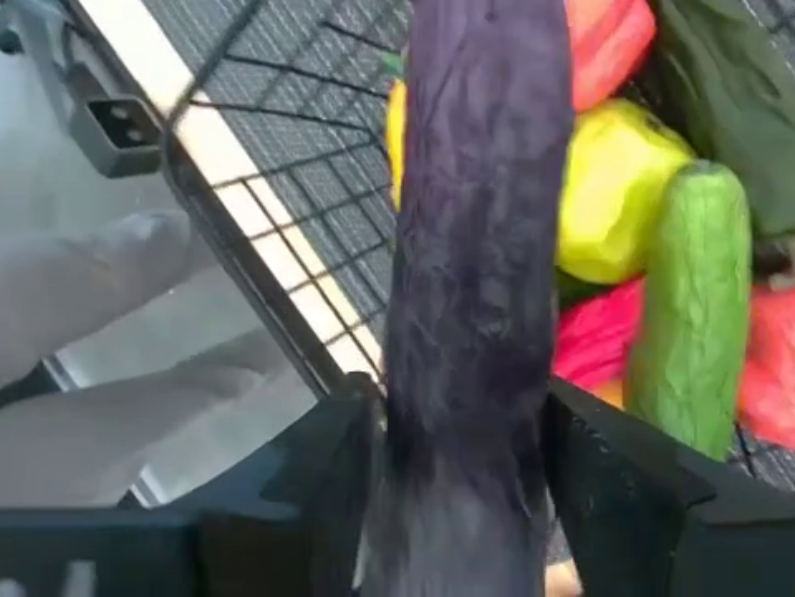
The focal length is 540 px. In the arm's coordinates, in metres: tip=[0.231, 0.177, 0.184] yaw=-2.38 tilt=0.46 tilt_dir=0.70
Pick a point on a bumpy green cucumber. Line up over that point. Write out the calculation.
Bumpy green cucumber: at (688, 307)
Where the gripper would land: (460, 393)
Error right in the image ≈ 0.041 m
Error up in the image ≈ -0.006 m (measured parallel to the ground, though from here the point appears above the landing spot)
Image right, in the arm's axes = (cos(yaw), sin(yaw)) = (cos(-2.38), sin(-2.38)) = (-0.724, -0.690)
Image up, in the arm's axes = (-sin(yaw), cos(yaw)) = (0.690, -0.724)
Move = error right * image right + error up * image up = 0.041 * (-0.724, -0.690) + (-0.006) * (0.690, -0.724) = (-0.034, -0.024) m
Goal = tip + move = (0.231, 0.177) + (-0.034, -0.024) = (0.197, 0.153) m
Distance to move = sqrt((-0.034)^2 + (-0.024)^2) = 0.042 m
Lined up already (within 0.02 m)? 0.042 >= 0.02, so no
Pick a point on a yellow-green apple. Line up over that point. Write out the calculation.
Yellow-green apple: at (613, 193)
Where the gripper would land: (460, 393)
Error right in the image ≈ 0.011 m
Error up in the image ≈ 0.026 m
Image right, in the arm's axes = (cos(yaw), sin(yaw)) = (cos(-2.38), sin(-2.38)) = (-0.724, -0.690)
Image up, in the arm's axes = (-sin(yaw), cos(yaw)) = (0.690, -0.724)
Move = error right * image right + error up * image up = 0.011 * (-0.724, -0.690) + 0.026 * (0.690, -0.724) = (0.010, -0.026) m
Goal = tip + move = (0.231, 0.177) + (0.010, -0.026) = (0.241, 0.151) m
Distance to move = sqrt(0.010^2 + (-0.026)^2) = 0.028 m
Lined up already (within 0.02 m)? 0.028 >= 0.02, so no
